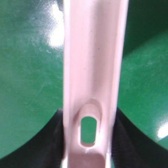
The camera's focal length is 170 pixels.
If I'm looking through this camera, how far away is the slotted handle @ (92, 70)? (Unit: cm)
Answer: Approximately 11.2 cm
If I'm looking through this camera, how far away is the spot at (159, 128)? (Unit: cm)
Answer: Approximately 23.3 cm
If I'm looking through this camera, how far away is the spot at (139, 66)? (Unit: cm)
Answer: Approximately 17.9 cm
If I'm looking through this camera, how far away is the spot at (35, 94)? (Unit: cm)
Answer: Approximately 22.2 cm
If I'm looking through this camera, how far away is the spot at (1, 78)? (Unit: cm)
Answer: Approximately 21.3 cm
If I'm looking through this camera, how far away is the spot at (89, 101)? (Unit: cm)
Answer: Approximately 11.4 cm
